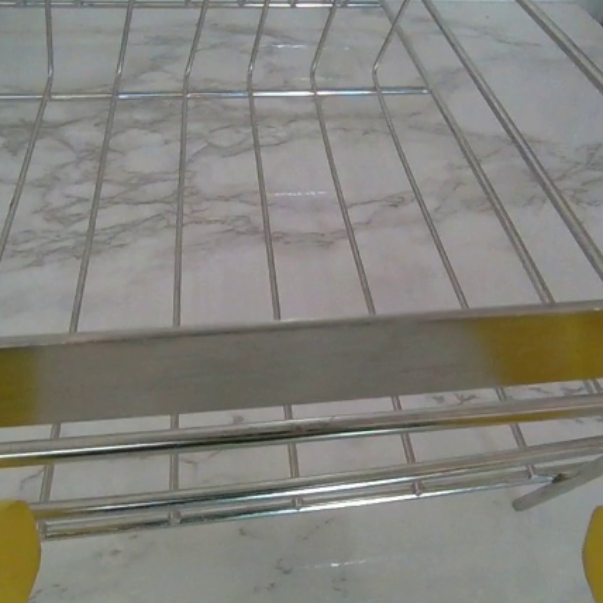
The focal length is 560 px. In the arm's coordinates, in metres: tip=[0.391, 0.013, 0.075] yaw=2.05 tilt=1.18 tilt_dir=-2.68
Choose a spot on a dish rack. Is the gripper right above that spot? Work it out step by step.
Dish rack: pixel (431, 341)
Spot straight below the gripper: (311, 532)
Gap right in the picture ~ 0.013 m
Gap up in the picture ~ 0.007 m
Picture right, in the arm's axes = (cos(yaw), sin(yaw)) = (cos(2.05), sin(2.05)) = (-0.461, 0.887)
Picture up, in the arm's axes = (-sin(yaw), cos(yaw)) = (-0.887, -0.461)
Move = gap right * picture right + gap up * picture up = 0.013 * (-0.461, 0.887) + 0.007 * (-0.887, -0.461) = (-0.012, 0.008) m
Target = tip + move = (0.391, 0.013) + (-0.012, 0.008) = (0.379, 0.021) m
Distance to move = sqrt((-0.012)**2 + 0.008**2) = 0.014 m
Lined up (within 0.02 m)? 0.014 < 0.02, so yes
